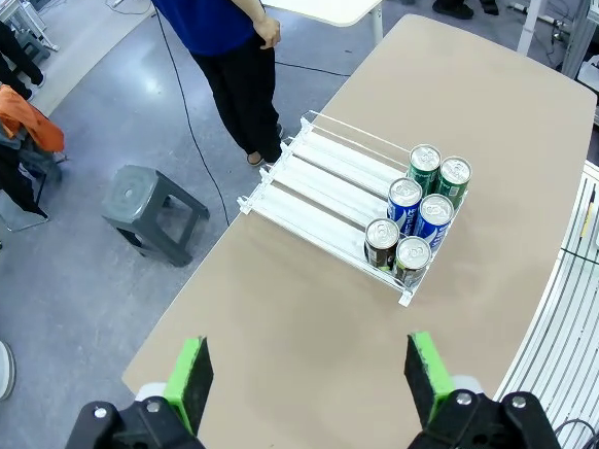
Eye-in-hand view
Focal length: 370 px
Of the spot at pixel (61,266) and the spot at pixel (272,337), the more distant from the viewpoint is the spot at pixel (61,266).
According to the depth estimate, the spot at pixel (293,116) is 79.6 in from the camera.
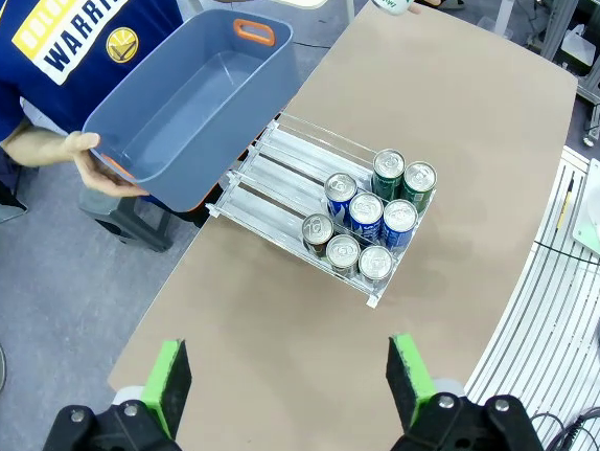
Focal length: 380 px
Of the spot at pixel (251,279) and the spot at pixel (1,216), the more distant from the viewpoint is the spot at pixel (1,216).
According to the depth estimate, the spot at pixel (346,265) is 22.2 in from the camera.
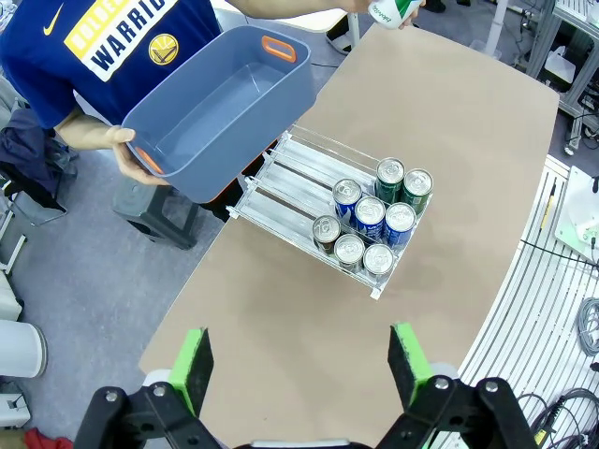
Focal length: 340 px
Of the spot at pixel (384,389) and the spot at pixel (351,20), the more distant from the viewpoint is the spot at pixel (351,20).
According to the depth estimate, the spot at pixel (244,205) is 30.1 in from the camera.
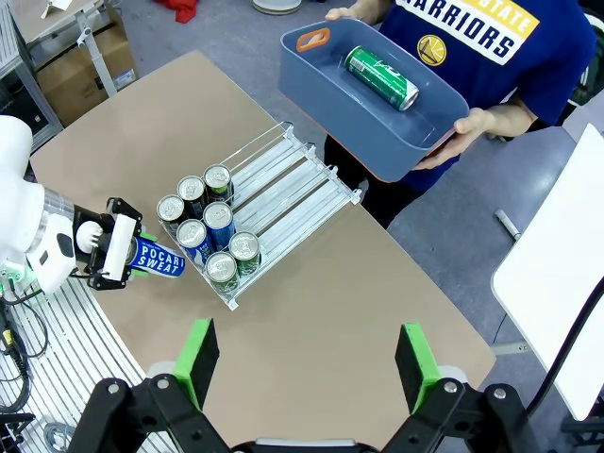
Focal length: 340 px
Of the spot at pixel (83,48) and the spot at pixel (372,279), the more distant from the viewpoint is the spot at pixel (83,48).
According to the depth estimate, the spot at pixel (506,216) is 73.2 in from the camera.
